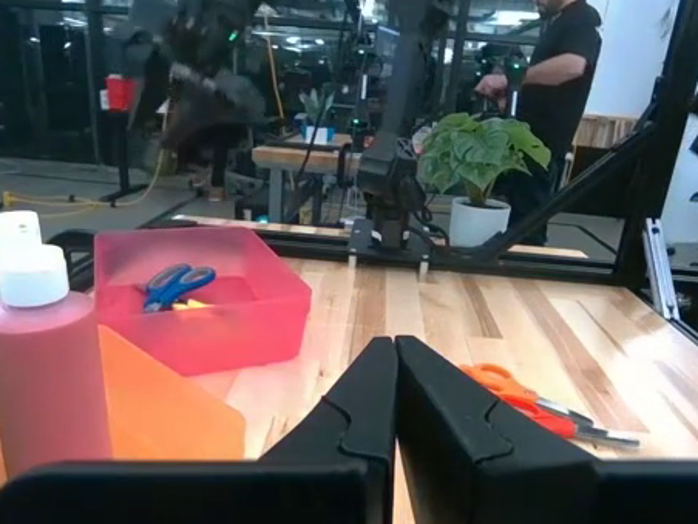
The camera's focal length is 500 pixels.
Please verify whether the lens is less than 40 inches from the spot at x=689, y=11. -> yes
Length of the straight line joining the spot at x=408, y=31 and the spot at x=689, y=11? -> 13.9 inches
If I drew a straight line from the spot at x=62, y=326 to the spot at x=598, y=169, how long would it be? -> 27.3 inches
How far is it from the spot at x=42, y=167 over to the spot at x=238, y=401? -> 192.3 inches
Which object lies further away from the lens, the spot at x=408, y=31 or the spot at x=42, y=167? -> the spot at x=42, y=167
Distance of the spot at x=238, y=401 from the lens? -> 16.4 inches
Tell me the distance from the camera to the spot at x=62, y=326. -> 9.2 inches
